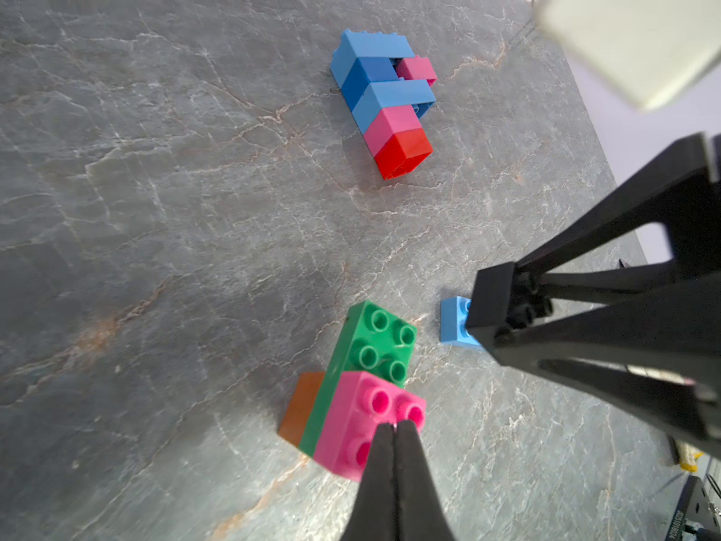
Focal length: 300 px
Question: i need the depth for the spot at [258, 444]
(in millimetres)
Answer: ~162 millimetres.

Question: Roughly how far is the spot at [258, 444] from the spot at [321, 269] in the actual scene? (in millimetres)
Answer: ~97 millimetres.

Question: Is the spot at [321, 269] in front of the spot at [75, 493], as seen from the camera?
Answer: No.

Question: How far away does the spot at [445, 403] sit from the point where this was shot? (in millimetres)
Answer: ~219 millimetres.

